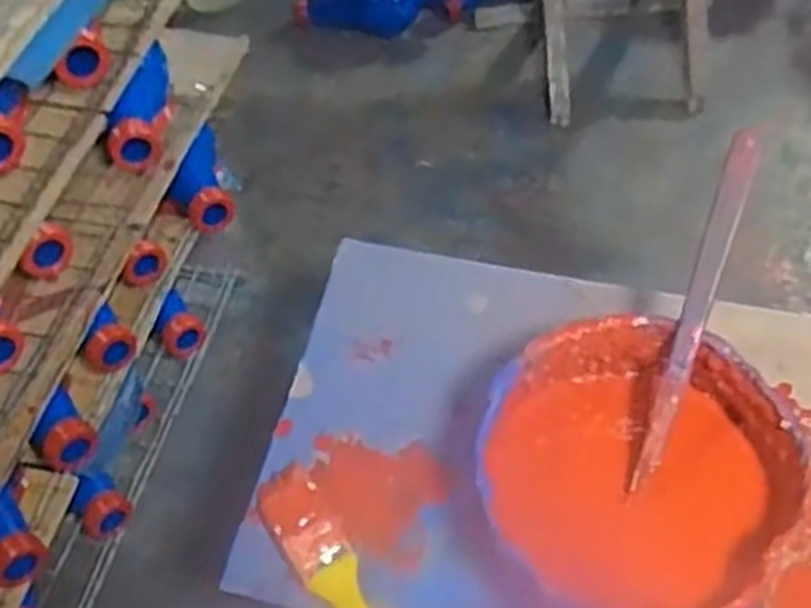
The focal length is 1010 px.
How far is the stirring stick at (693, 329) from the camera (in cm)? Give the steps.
Edge pixels: (751, 129), (638, 487)
Actual span ≈ 19.9 cm
Apparent span = sqrt((751 - 638)^2 + (487 - 129)^2) = 375 px
Depth = focal length * actual span / apparent span = 1010 * 19.9 / 375 = 53.6 cm
